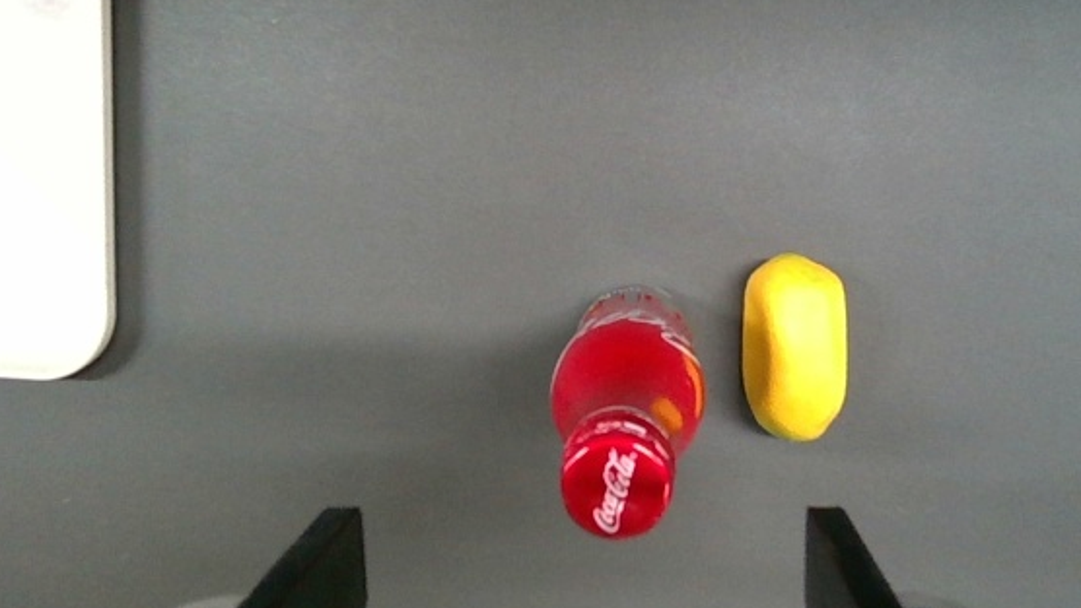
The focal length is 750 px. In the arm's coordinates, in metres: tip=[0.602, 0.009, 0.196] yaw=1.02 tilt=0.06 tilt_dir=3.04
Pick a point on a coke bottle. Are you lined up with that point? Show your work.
Coke bottle: pixel (627, 418)
Spot straight below the gripper: (585, 482)
Gap right in the picture ≈ 0.009 m
Gap up in the picture ≈ 0.012 m
Picture right, in the arm's axes = (cos(yaw), sin(yaw)) = (cos(1.02), sin(1.02)) = (0.523, 0.852)
Picture up, in the arm's axes = (-sin(yaw), cos(yaw)) = (-0.852, 0.523)
Move = gap right × picture right + gap up × picture up = 0.009 × (0.523, 0.852) + 0.012 × (-0.852, 0.523) = (-0.006, 0.014) m
New position = tip + move = (0.602, 0.009) + (-0.006, 0.014) = (0.596, 0.023) m
Distance to move = √((-0.006)² + 0.014²) = 0.015 m
Lined up (within 0.02 m)? 0.015 < 0.02, so yes
